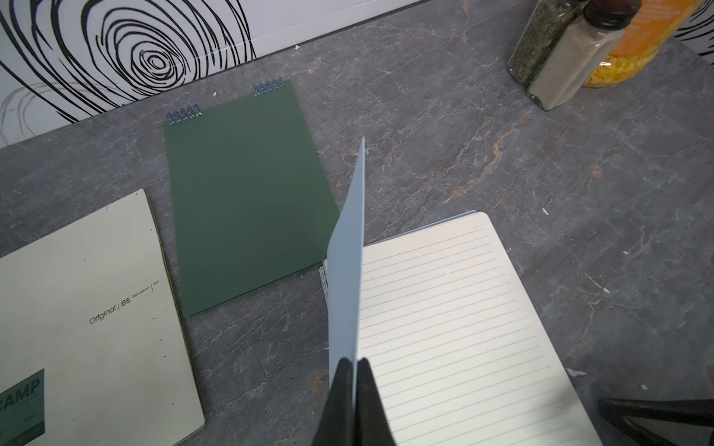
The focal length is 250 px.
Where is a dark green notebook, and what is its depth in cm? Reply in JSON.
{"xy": [256, 212], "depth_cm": 29.8}
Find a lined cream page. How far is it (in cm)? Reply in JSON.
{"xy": [457, 349], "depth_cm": 23.6}
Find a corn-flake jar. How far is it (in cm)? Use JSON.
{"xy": [621, 62], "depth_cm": 30.6}
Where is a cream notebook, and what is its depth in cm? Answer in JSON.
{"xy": [97, 383], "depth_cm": 23.7}
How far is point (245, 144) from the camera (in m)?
0.336
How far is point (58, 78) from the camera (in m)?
0.358
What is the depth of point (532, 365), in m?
0.229
